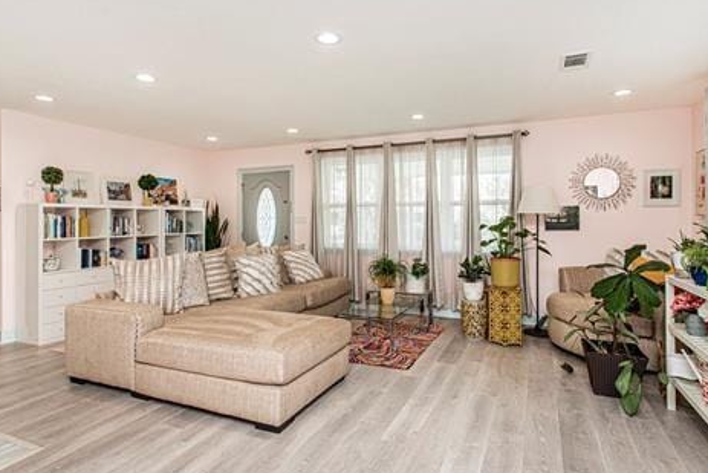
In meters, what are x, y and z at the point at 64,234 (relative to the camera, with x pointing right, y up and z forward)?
(-3.08, 0.03, 4.35)

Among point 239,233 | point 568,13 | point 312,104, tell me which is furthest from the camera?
point 239,233

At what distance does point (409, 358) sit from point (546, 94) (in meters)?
2.68

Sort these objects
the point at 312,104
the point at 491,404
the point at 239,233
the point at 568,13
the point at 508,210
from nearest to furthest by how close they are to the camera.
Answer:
1. the point at 568,13
2. the point at 491,404
3. the point at 312,104
4. the point at 508,210
5. the point at 239,233

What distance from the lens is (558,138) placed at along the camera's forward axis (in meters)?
4.37

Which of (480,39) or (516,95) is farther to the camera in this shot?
(516,95)

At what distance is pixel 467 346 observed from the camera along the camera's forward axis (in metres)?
3.90

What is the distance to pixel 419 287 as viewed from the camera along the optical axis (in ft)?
16.0

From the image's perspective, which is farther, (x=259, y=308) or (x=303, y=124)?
(x=303, y=124)

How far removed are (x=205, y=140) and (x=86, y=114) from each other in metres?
1.51

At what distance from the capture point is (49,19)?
220cm

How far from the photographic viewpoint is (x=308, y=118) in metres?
4.31

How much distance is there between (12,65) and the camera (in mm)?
2872

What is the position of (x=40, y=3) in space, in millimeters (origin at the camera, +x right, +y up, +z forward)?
(-1601, 1194, 2040)

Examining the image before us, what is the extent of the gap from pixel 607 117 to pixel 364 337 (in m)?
3.56

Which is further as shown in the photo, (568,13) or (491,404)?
(491,404)

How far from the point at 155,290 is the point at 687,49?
4210mm

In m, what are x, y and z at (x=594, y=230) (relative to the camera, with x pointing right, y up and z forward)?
(2.68, 0.07, 4.30)

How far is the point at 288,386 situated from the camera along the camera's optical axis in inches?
94.7

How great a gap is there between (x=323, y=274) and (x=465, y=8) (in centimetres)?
377

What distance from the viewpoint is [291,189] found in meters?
5.90

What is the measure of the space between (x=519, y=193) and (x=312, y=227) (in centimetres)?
273

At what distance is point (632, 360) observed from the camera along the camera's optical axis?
2.62 metres
